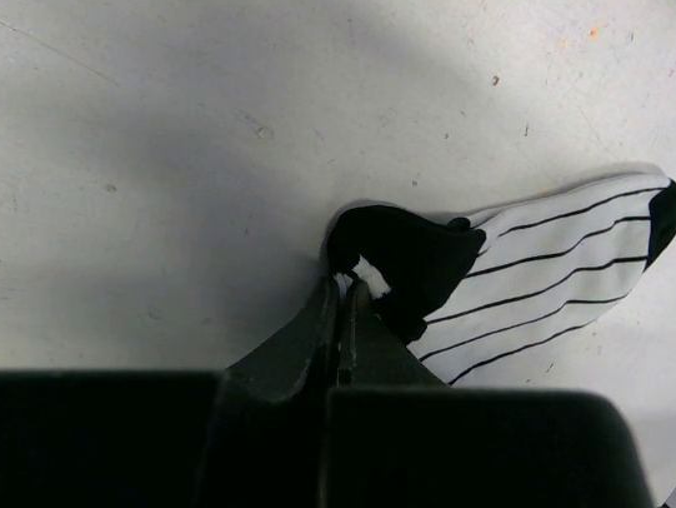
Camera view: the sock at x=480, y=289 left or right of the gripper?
right
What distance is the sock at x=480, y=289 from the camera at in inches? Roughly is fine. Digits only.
7
